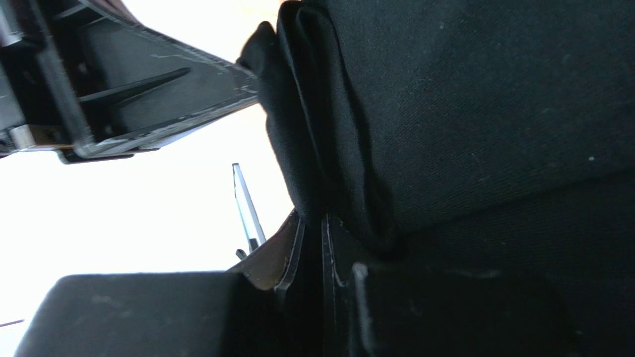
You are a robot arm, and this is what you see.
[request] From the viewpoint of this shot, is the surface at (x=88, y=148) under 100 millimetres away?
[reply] No
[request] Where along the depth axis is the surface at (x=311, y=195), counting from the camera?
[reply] 137 millimetres
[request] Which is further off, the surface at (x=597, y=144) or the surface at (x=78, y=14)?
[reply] The surface at (x=78, y=14)
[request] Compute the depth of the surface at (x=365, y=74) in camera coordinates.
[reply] 113 millimetres
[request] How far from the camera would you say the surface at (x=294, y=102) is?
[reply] 146 millimetres
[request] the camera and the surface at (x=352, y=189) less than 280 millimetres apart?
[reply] Yes
